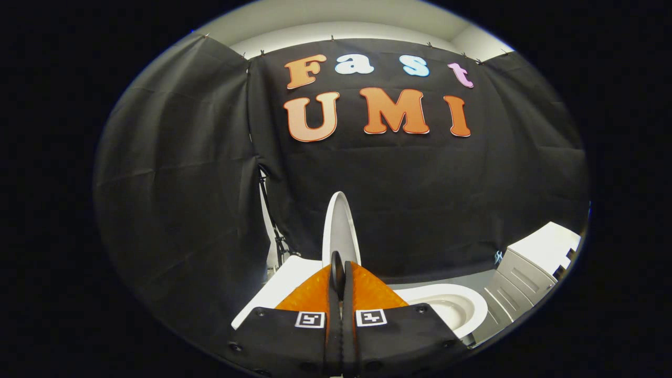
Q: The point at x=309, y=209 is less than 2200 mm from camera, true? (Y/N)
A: Y
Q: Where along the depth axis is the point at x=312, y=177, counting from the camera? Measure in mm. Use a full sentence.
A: The range from the camera to the point at x=312, y=177 is 1063 mm.
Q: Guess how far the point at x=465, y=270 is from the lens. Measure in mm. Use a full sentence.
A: In this image, the depth of the point at x=465, y=270 is roughly 1048 mm.
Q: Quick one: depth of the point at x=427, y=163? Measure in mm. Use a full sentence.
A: Measured from the camera, the point at x=427, y=163 is 919 mm away.
